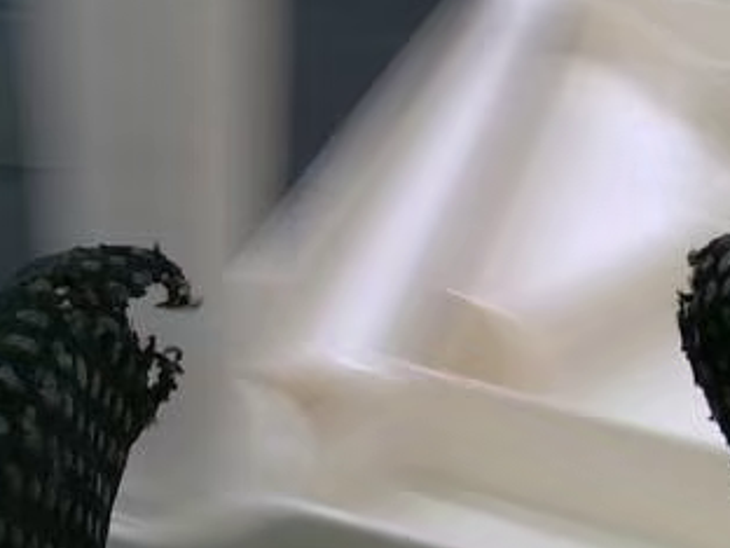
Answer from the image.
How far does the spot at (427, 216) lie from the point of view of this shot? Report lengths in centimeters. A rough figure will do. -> 31 cm
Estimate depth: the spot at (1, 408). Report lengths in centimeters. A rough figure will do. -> 7 cm
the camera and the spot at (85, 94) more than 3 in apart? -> Yep
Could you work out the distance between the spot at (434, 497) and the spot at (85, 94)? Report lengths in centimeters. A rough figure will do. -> 14 cm
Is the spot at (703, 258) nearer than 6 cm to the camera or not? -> Nope
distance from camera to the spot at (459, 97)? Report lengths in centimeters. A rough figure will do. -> 39 cm
